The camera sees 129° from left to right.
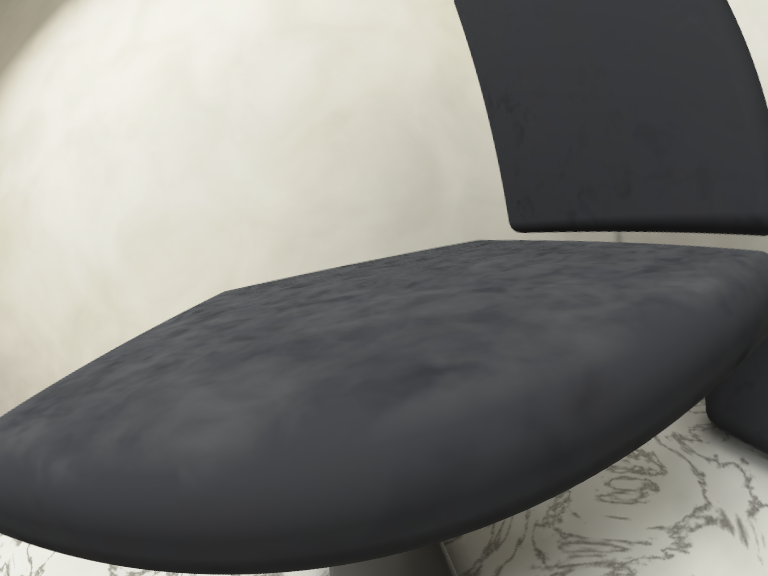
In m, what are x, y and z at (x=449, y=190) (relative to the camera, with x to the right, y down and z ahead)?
(0.217, -0.323, 1.085)

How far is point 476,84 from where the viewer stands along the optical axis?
1.051m

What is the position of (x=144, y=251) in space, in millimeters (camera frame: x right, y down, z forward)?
(-799, -122, 941)

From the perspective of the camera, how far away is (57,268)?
873 mm

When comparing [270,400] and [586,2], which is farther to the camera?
[586,2]

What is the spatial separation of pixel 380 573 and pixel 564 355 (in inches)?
20.62

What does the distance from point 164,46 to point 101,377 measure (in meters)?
1.300

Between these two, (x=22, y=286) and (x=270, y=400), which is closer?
(x=270, y=400)

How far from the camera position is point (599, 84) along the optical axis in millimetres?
372

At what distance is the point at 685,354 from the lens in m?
0.109

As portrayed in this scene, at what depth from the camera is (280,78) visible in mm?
943

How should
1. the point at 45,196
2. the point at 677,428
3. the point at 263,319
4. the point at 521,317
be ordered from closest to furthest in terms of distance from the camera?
the point at 521,317 < the point at 263,319 < the point at 677,428 < the point at 45,196

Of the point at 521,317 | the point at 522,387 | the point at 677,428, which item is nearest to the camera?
the point at 522,387

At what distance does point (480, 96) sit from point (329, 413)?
1.253m

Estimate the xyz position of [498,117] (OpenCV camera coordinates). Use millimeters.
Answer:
(259, -386, 677)

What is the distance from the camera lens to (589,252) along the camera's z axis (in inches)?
12.55

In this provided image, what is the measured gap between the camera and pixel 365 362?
0.147 m

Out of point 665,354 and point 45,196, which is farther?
point 45,196

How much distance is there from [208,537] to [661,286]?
0.814 feet

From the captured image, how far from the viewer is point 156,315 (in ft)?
3.195

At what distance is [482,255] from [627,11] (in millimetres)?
420

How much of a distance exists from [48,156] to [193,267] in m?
0.856

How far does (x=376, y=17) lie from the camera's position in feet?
3.146
